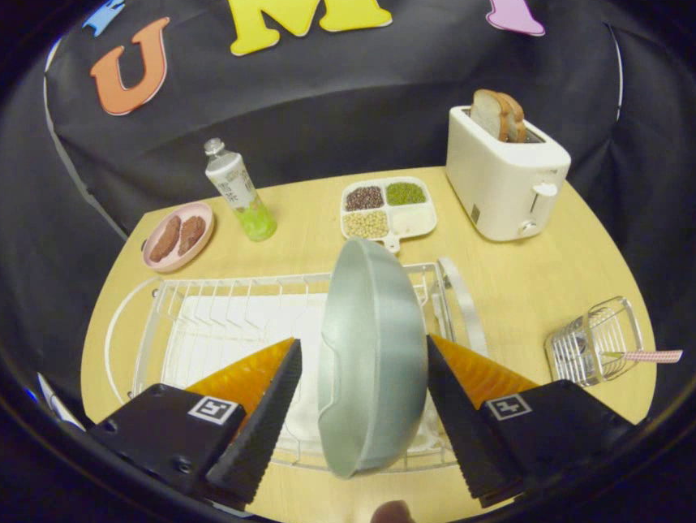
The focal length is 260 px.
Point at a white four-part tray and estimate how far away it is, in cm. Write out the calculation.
Location: (388, 209)
Edge pixels: (340, 213), (436, 213)
Span in the image = 436 - 340 = 96 px
Physical span: about 17.1 cm
Depth = focal length * physical span / span in the image = 260 * 17.1 / 96 = 46.3 cm
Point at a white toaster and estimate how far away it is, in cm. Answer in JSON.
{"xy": [506, 172], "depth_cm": 28.6}
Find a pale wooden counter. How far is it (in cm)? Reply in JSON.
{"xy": [526, 284], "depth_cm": 33.3}
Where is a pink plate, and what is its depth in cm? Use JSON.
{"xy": [178, 237], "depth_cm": 48.2}
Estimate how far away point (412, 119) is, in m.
0.502
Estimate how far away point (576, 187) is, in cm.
63.5
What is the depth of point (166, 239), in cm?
47.1
